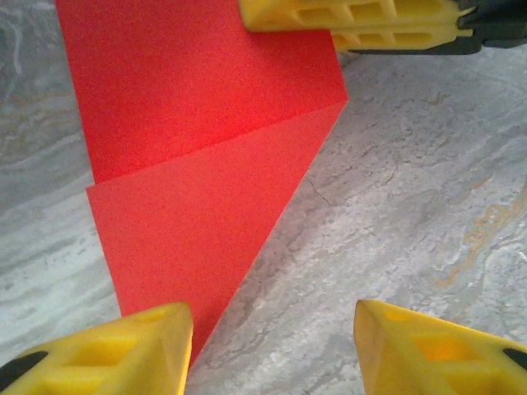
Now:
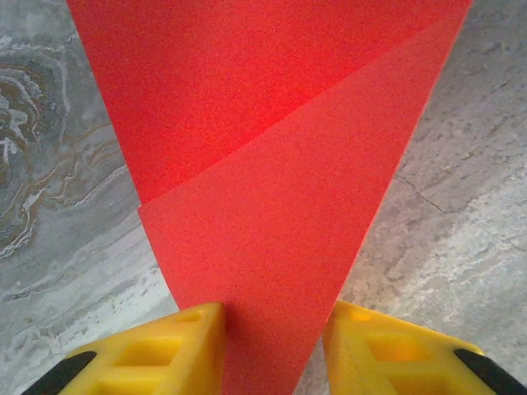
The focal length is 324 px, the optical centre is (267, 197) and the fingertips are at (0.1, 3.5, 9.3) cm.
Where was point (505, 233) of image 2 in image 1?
[365, 223]
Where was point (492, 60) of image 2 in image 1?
[368, 107]
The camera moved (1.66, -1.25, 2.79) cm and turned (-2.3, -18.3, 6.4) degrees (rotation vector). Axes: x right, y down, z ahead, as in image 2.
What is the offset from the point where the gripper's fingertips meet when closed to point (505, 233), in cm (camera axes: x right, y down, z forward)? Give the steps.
In image 1: (365, 223)
Lens distortion: small
With the camera's turn undone = (365, 223) rotated by (2.3, 18.3, -6.4) degrees = (497, 194)
Parallax in y = 194 - 233 = -39 px
Pixels from centre = 194 - 197 = -3 px
Depth = (focal length · move down - pixels from centre · move ahead) / parallax = (324 · (-1.25) - (-3) · 2.79) / (-39) = (-405 - (-8.37)) / (-39) = -396.63 / (-39) = 10.2 cm
Right of the camera = (x - centre x) · depth / focal length = (505 - 267) · 10.2 / 324 = 7.5 cm
Down from the camera = (y - centre y) · depth / focal length = (233 - 197) · 10.2 / 324 = 1.1 cm
Offset = (right, down, depth) - fingertips = (7.5, 1.1, 10.2) - (0.1, 3.5, 9.3) = (7.4, -2.4, 0.9) cm
Between the fingers? no
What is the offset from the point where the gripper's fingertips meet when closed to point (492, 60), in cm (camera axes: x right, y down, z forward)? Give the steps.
In image 1: (368, 107)
Lens distortion: small
With the camera's turn undone = (368, 107) rotated by (2.3, 18.3, -6.4) degrees = (487, 57)
Parallax in x = 487 - 492 = -5 px, too small to triangulate
Estimated depth ≈ 10.0 cm
Right of the camera = (x - centre x) · depth / focal length = (492 - 267) · 10.0 / 324 = 6.9 cm
Down from the camera = (y - centre y) · depth / focal length = (60 - 197) · 10.0 / 324 = -4.2 cm
Offset = (right, down, depth) - fingertips = (6.9, -4.2, 10.0) - (0.1, 3.5, 9.3) = (6.8, -7.7, 0.7) cm
Between the fingers? no
